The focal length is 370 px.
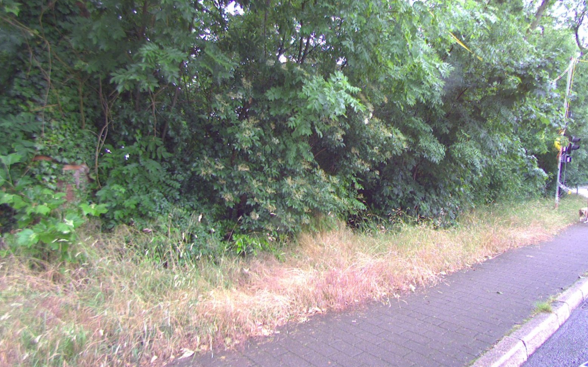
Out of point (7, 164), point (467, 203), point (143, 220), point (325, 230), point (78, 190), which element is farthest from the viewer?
point (467, 203)

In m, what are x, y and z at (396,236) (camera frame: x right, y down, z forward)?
(1.60, 0.79, 5.88)

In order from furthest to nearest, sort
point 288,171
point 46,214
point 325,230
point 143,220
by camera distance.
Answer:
1. point 325,230
2. point 288,171
3. point 143,220
4. point 46,214

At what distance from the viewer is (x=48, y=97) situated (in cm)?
381

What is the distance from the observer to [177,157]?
4717 mm

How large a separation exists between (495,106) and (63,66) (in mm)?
6838

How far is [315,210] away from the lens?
6.02 m

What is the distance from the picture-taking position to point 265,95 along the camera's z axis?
14.9 feet

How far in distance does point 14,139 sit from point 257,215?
9.30 feet

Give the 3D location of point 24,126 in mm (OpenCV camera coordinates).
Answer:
(-2624, -534, 3627)

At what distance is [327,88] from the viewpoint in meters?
3.67

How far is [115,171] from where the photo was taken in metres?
4.16

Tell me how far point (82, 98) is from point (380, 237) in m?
4.94

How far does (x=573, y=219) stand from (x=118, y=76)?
14001 mm

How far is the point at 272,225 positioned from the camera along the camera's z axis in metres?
5.27

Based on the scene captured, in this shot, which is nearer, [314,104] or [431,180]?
[314,104]

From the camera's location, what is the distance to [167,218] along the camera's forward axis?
4.22 meters

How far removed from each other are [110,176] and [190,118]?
45.4 inches

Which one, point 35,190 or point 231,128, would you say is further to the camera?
point 231,128

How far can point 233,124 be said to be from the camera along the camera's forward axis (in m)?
4.51

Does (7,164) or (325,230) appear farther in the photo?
(325,230)

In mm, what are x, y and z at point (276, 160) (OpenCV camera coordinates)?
(-235, -288, 4969)

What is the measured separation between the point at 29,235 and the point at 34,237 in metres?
0.05
